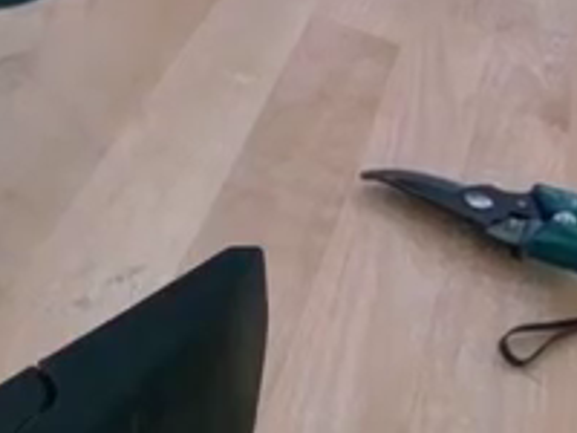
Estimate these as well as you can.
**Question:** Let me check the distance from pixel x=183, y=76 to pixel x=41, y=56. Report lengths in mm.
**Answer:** 60 millimeters

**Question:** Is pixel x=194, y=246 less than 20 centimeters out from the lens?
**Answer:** No

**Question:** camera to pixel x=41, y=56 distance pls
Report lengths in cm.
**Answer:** 41.4 centimeters

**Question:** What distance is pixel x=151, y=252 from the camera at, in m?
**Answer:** 0.352 meters

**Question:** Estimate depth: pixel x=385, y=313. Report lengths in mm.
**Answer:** 352 millimeters

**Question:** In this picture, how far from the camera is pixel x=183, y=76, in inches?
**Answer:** 16.7 inches

